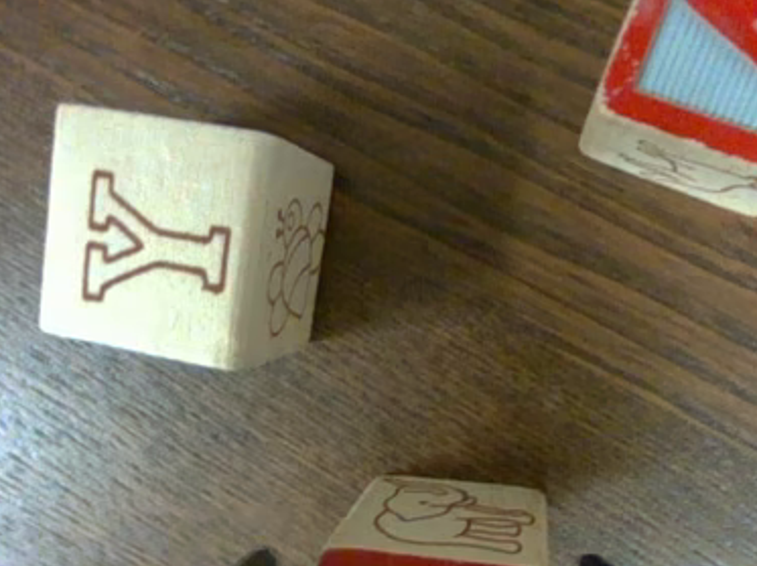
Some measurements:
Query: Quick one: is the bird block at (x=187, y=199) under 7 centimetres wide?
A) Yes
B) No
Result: A
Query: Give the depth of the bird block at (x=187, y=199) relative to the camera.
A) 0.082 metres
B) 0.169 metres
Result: A
